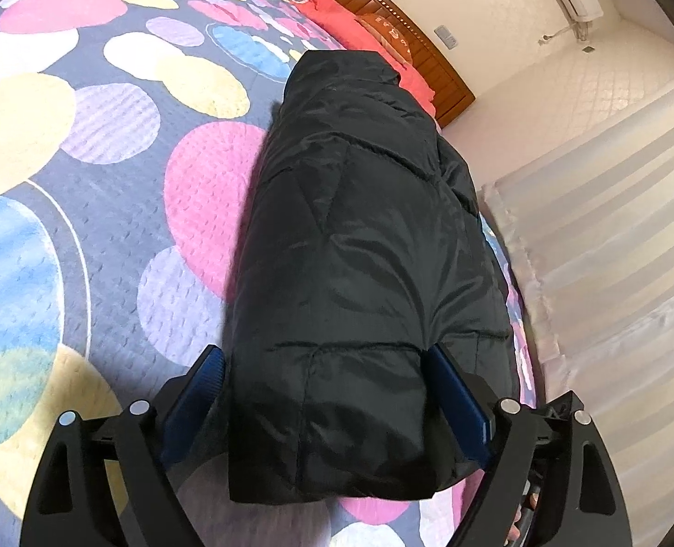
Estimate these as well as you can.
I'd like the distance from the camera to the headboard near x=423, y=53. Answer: 131.1 cm.
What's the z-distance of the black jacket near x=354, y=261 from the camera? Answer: 10.0 cm.
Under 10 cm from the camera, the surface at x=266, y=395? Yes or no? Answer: Yes.
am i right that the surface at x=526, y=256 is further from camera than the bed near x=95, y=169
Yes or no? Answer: Yes.
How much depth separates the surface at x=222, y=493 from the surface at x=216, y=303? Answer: 4.4 cm.
